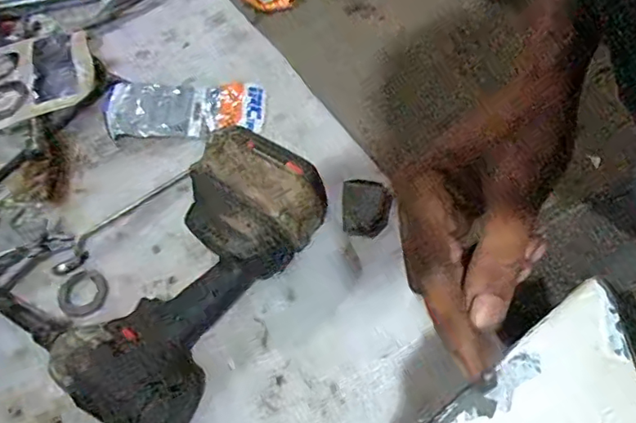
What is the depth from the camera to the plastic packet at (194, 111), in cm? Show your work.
Edges: (102, 111), (265, 108)
Real span across the line of sight ≈ 18.8 cm
Span in pixels = √((265 - 102)² + (111 - 108)²) = 163 px
Focal length ≈ 540 px
Depth = focal length × real span / span in pixels = 540 × 18.8 / 163 = 62.3 cm
